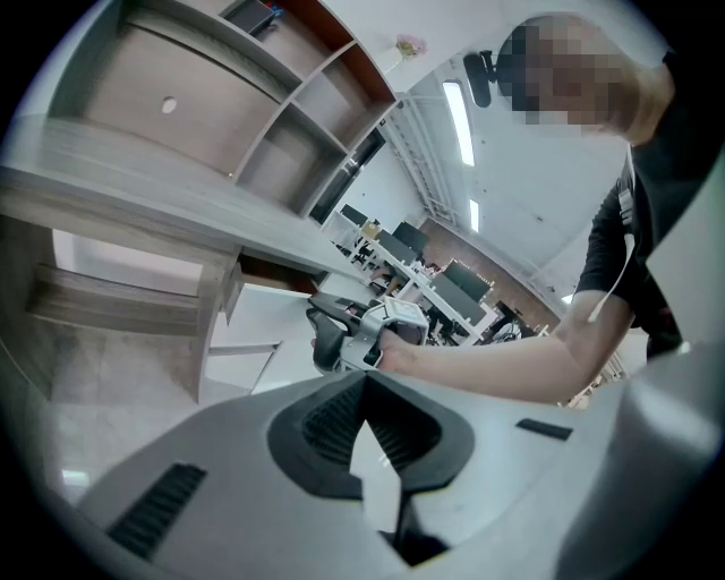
[request] What distance separates pixel (404, 148) from the camera (feet)? Answer in a sentence.
[reply] The distance between the lens and pixel (404, 148) is 6.9 feet.
[request] What distance separates pixel (409, 144) from the camera (feet)? Answer in a sentence.
[reply] The distance between the lens and pixel (409, 144) is 6.5 feet.
[request] What distance separates pixel (432, 331) from the camera (feet)? Answer in a sentence.
[reply] The distance between the lens and pixel (432, 331) is 5.0 feet.
[request] What distance separates pixel (479, 242) from the camera (feet)? Answer in a sentence.
[reply] The distance between the lens and pixel (479, 242) is 9.4 feet.
[request] What distance separates pixel (295, 162) from the camera (feet)? Answer in a sentence.
[reply] The distance between the lens and pixel (295, 162) is 1.2 feet.
[request] What distance separates pixel (300, 180) from the camera (feet)? Answer in a sentence.
[reply] The distance between the lens and pixel (300, 180) is 1.4 feet.
[request] I'd like the distance from the camera to pixel (250, 178). I need it in feet. Answer in a sentence.
[reply] The range from the camera to pixel (250, 178) is 1.1 feet.
